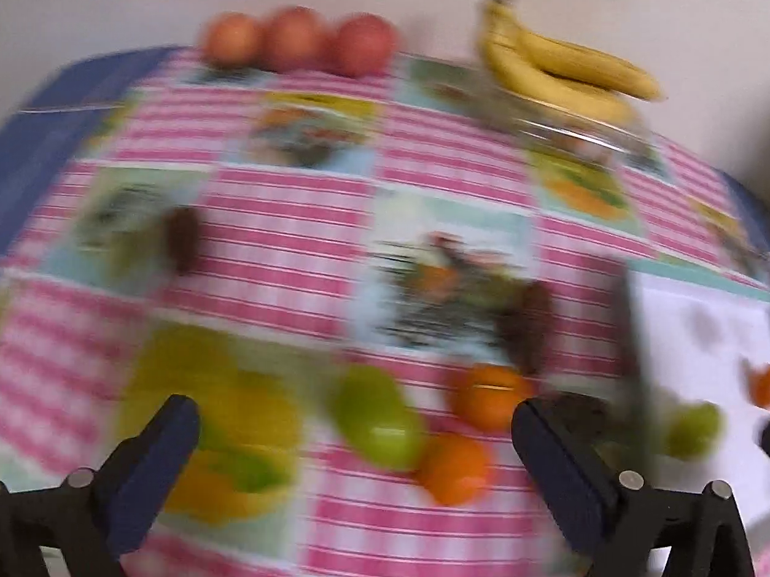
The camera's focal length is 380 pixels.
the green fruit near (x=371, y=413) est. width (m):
0.031
